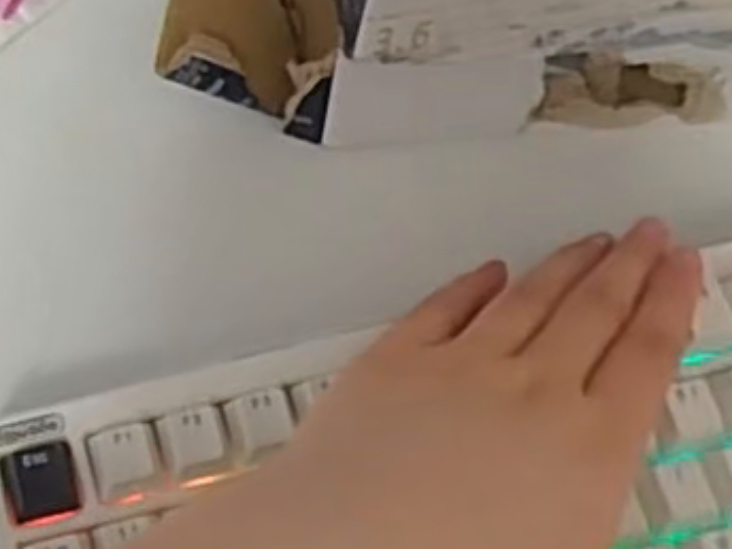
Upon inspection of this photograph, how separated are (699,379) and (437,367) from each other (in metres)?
0.08

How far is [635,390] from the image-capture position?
0.33 meters

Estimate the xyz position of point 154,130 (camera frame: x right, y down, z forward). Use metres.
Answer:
(-0.073, -0.050, 0.420)

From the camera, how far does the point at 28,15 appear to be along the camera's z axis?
418 mm

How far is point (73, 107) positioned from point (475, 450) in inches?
7.97

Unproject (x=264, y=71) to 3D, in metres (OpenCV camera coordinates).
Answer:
(-0.034, -0.067, 0.407)

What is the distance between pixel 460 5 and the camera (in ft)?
1.15

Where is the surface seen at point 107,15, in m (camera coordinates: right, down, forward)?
(-0.092, -0.093, 0.430)

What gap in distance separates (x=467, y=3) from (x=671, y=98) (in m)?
0.11

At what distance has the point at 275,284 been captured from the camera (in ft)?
1.39

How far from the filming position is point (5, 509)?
1.043ft

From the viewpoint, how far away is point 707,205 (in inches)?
18.09

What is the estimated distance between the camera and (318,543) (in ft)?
0.81

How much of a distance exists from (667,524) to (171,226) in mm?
173

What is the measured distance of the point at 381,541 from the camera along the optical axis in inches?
9.94

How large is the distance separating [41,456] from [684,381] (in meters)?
0.17

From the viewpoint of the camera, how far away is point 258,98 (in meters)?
0.40
